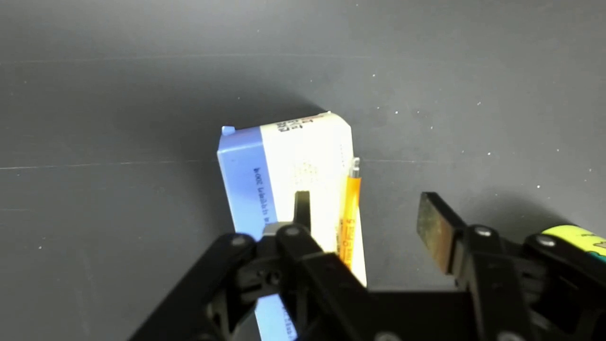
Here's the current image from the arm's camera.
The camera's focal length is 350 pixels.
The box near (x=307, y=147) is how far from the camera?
0.19 meters
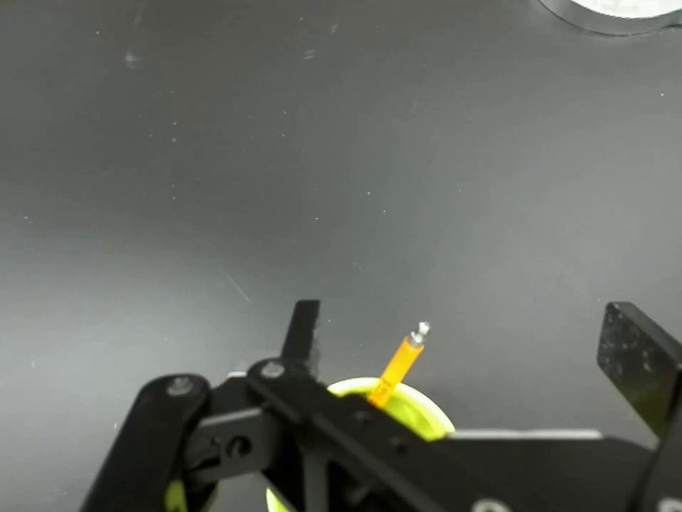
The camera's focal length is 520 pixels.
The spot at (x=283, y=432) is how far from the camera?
0.11 meters
